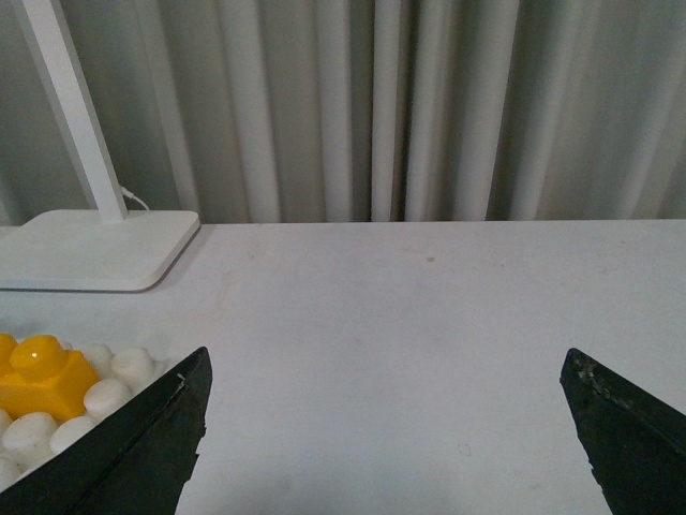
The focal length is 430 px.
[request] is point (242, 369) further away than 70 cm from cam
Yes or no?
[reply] No.
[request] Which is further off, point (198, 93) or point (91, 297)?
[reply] point (198, 93)
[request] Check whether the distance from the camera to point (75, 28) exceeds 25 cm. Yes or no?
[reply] Yes.
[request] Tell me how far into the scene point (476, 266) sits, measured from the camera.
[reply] I'd say 44.8 cm.
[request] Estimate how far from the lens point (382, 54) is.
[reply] Roughly 46.3 cm from the viewpoint.
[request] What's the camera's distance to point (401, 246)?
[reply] It's roughly 48.9 cm from the lens.
